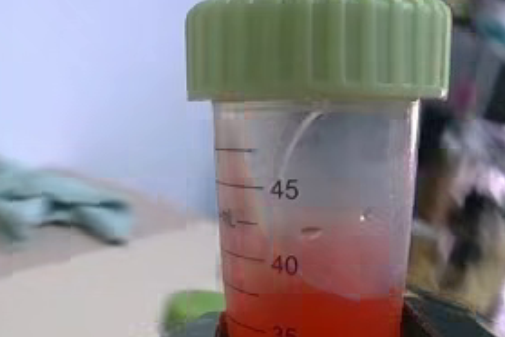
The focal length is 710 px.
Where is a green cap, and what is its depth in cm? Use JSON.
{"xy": [283, 42], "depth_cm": 7.8}
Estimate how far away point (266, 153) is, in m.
0.083
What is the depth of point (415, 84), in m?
0.081
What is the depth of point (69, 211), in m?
0.680
